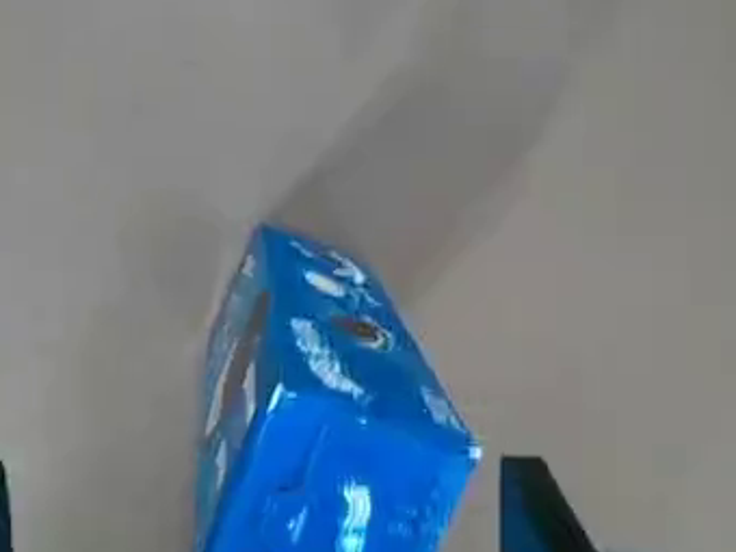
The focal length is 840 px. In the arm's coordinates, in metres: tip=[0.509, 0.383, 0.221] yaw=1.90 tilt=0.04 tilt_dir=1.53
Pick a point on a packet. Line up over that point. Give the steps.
Packet: pixel (319, 481)
Where the gripper would land: (267, 356)
Offset right in the image ~ 0.012 m
Offset up in the image ~ -0.022 m
Image right, in the arm's axes = (cos(yaw), sin(yaw)) = (cos(1.90), sin(1.90)) = (-0.323, 0.946)
Image up, in the arm's axes = (-sin(yaw), cos(yaw)) = (-0.946, -0.323)
Move = offset right * image right + offset up * image up = 0.012 * (-0.323, 0.946) + (-0.022) * (-0.946, -0.323) = (0.017, 0.018) m
New position = tip + move = (0.509, 0.383) + (0.017, 0.018) = (0.526, 0.401) m
Distance to move = sqrt(0.017**2 + 0.018**2) = 0.025 m
Already lined up (within 0.02 m)? 0.025 >= 0.02, so no
